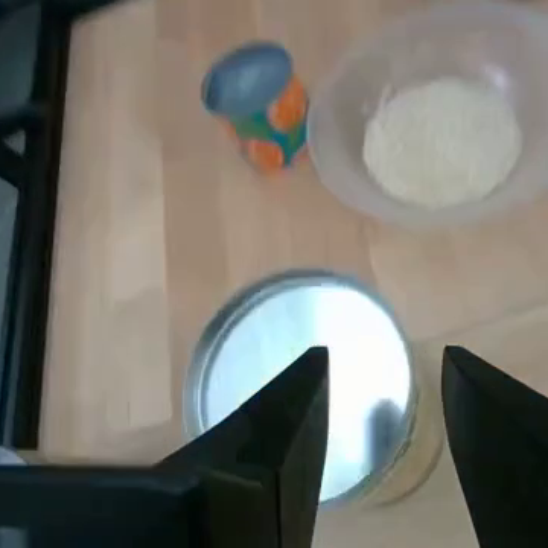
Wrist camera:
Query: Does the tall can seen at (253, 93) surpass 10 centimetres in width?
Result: No
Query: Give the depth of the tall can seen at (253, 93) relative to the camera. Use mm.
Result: 312 millimetres from the camera.
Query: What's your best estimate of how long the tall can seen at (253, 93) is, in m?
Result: That's around 0.079 metres.
